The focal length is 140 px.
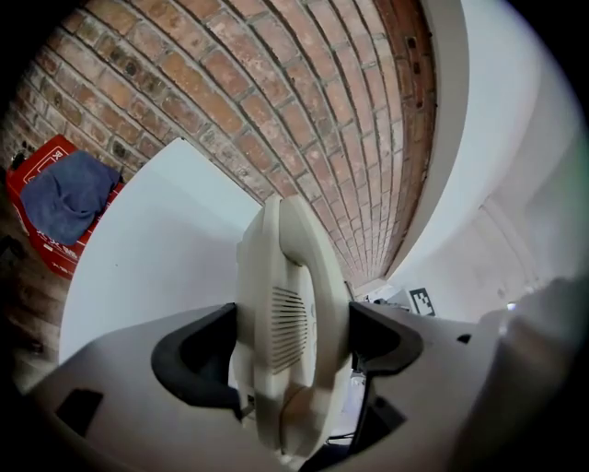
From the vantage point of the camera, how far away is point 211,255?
0.197 meters

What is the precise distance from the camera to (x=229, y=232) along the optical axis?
258 mm

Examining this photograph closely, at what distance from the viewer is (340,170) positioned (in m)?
0.409

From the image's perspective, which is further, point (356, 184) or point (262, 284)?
point (356, 184)

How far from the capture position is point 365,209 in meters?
0.615

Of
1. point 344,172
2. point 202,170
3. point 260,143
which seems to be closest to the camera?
point 202,170

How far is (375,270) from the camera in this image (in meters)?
1.829

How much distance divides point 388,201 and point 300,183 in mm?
494

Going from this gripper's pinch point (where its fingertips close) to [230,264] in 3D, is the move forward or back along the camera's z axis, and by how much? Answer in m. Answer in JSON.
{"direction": "forward", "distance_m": 0.118}

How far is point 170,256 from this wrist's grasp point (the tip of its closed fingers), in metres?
0.162

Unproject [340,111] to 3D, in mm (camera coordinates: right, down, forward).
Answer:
(114, -311, 265)

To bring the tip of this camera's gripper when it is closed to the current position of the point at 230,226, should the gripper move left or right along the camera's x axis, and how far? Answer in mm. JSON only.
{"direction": "left", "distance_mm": 139}

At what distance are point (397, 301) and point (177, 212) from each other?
0.358m

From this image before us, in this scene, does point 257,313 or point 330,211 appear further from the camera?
point 330,211

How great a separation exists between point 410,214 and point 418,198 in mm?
157

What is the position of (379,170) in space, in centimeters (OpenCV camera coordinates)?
(31.5, -24.9, 44.2)

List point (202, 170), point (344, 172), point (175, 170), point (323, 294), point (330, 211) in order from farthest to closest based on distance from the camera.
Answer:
point (330, 211) > point (344, 172) > point (202, 170) > point (175, 170) > point (323, 294)

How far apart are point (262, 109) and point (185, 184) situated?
222 millimetres

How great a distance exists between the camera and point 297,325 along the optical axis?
91 mm

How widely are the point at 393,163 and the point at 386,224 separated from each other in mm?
466

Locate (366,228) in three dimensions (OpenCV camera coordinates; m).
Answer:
(0.420, -0.052, 0.760)

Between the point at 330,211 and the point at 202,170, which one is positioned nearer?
the point at 202,170

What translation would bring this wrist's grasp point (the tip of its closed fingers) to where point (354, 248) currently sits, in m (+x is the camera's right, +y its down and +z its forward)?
(0.421, 0.029, 0.838)

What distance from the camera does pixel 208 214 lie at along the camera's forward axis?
0.733 ft

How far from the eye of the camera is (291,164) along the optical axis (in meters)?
0.356

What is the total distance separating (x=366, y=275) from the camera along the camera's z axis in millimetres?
1908

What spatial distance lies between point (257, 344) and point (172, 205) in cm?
21.1
